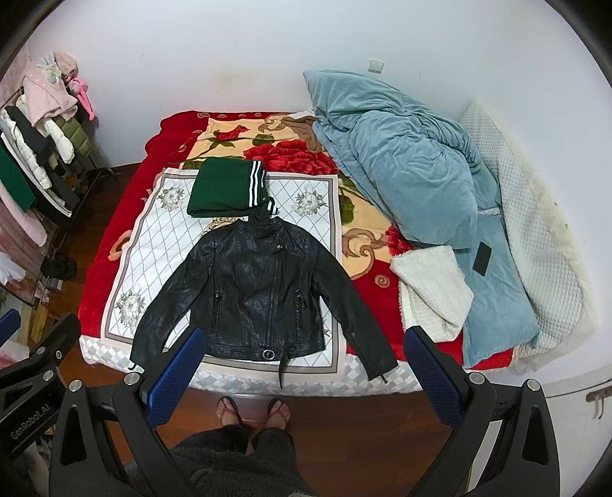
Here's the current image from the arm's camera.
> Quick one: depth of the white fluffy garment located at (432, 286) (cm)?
70.0 cm.
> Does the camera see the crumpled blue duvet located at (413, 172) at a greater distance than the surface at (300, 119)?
No.
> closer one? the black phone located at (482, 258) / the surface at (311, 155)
The black phone located at (482, 258).
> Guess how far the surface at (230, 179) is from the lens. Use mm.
856 mm.
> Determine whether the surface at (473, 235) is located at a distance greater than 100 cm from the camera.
No.
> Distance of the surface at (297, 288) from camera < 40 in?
Yes.
